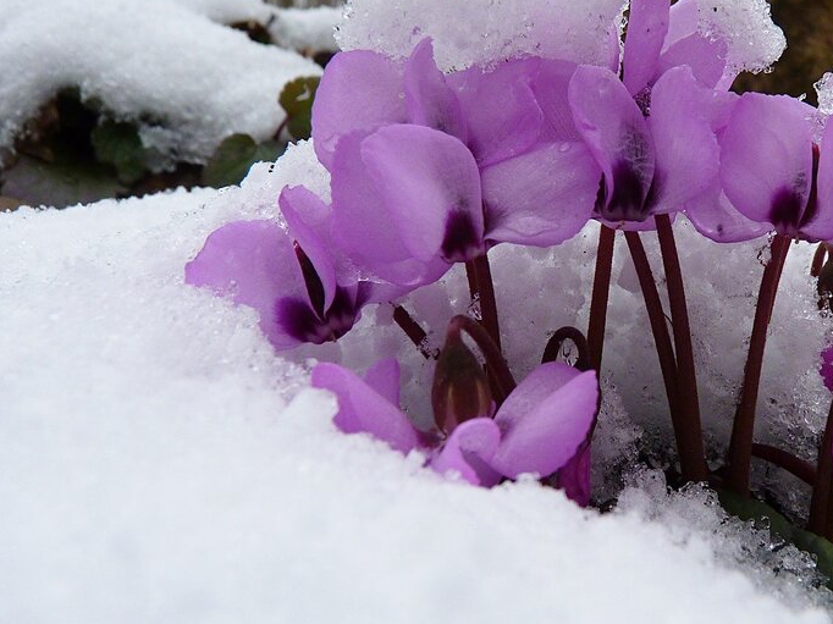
- Is the gap between the camera and the slender pink stem at pixel (683, 357) smaller than 400 mm?
a) No
b) Yes
- b)
- What is the direct line distance between the slender pink stem at pixel (683, 357) and the purple cyclamen flower at pixel (481, 436)?
a) 41 mm
b) 88 mm
- a)
- How much distance separates the camera from the cluster of cyclamen flowers at pixel (633, 188)?
a) 247 mm
b) 165 mm
- b)
- How far is the purple cyclamen flower at pixel (481, 436) from where the picture was taken?
a) 68 mm
b) 147 mm
c) 32 mm
- b)
- In this image, which is closer: point (723, 321) or point (352, 288)?
a) point (352, 288)
b) point (723, 321)
- a)
- What distance is point (36, 429) from the camera at?
a) 38 mm
b) 19 mm
c) 74 mm
d) 143 mm
- d)
